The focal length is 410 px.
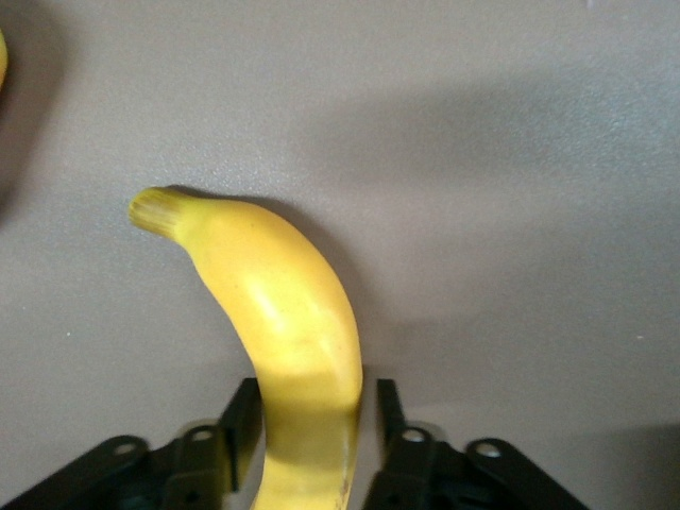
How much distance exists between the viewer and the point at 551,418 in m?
0.168

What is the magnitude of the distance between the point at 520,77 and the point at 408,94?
0.126ft

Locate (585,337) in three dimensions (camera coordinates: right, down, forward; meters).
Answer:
(0.094, 0.030, 0.159)

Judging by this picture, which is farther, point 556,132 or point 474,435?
point 474,435

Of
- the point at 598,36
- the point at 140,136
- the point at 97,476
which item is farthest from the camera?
the point at 140,136

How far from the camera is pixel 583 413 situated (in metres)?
0.166

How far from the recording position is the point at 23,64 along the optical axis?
154 mm

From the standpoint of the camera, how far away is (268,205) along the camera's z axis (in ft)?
0.520

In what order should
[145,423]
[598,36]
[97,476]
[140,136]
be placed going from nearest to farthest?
1. [97,476]
2. [598,36]
3. [140,136]
4. [145,423]

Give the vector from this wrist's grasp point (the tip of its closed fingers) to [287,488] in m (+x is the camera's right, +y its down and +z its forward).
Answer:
(-0.009, 0.017, -0.023)

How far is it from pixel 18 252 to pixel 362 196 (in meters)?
0.147

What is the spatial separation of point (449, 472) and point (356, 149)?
0.356 feet

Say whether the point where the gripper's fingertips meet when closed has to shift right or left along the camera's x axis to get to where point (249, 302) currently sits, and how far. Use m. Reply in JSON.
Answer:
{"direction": "left", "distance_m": 0.020}

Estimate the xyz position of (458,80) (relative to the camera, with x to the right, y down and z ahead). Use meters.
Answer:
(0.040, -0.063, 0.143)

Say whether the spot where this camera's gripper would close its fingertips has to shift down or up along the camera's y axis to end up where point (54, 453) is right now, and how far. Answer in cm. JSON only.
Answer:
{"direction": "down", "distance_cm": 2.9}

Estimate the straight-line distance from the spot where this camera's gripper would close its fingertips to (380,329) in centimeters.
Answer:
4.2

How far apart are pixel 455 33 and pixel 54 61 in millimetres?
147

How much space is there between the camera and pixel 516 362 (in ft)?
0.537

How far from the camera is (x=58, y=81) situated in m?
0.155

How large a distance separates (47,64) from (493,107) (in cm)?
16.6

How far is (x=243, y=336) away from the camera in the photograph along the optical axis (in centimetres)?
13.7

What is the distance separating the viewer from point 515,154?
0.147m

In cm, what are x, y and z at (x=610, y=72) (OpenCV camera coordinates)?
(9.1, -6.4, 13.9)

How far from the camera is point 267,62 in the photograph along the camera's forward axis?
0.147 meters

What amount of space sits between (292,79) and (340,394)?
4.39 inches

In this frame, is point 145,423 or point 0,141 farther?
point 145,423

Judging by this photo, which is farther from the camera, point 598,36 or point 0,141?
point 0,141
